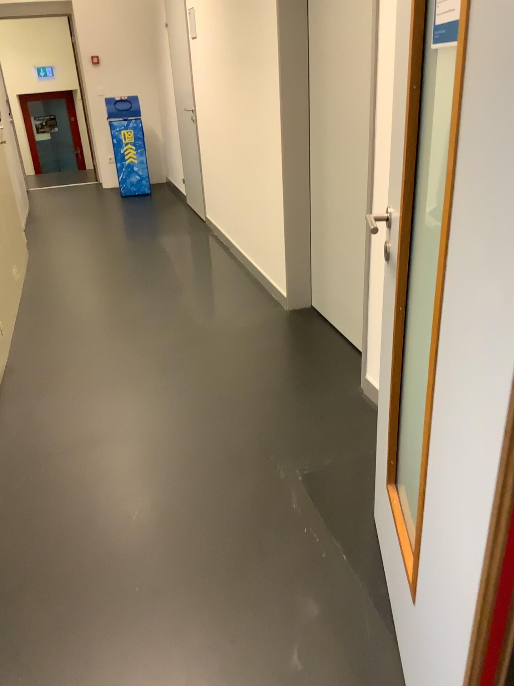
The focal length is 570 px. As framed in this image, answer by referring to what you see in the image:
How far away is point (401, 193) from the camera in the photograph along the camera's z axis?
50.2 inches

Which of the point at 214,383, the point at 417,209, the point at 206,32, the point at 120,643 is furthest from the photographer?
the point at 206,32

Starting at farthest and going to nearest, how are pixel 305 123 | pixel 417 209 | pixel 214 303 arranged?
1. pixel 214 303
2. pixel 305 123
3. pixel 417 209

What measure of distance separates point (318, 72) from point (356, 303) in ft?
3.84

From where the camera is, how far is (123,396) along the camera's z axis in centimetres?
266

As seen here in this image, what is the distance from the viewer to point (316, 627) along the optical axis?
1.52 meters

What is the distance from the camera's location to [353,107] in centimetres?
253

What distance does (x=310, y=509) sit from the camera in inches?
76.3

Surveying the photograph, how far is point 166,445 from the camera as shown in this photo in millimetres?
2311

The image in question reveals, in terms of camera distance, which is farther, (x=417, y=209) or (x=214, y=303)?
(x=214, y=303)

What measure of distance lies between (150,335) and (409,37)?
2.40m

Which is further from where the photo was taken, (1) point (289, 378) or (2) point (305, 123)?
(2) point (305, 123)

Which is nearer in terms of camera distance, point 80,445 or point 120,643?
point 120,643

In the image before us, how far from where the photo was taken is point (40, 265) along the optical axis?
4.46 meters

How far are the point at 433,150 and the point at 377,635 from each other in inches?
47.4

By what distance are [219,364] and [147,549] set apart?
4.03 ft

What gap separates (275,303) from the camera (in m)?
3.64

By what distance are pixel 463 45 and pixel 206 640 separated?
4.82 ft

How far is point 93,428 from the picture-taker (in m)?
2.44

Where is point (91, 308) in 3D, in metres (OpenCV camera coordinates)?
(-1.06, -0.18, 3.65)

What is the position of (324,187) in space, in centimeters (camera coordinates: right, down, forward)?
(36, -78, 300)

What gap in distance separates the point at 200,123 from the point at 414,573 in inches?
179

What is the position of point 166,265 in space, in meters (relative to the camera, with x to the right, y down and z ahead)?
(-0.70, -0.54, 4.40)
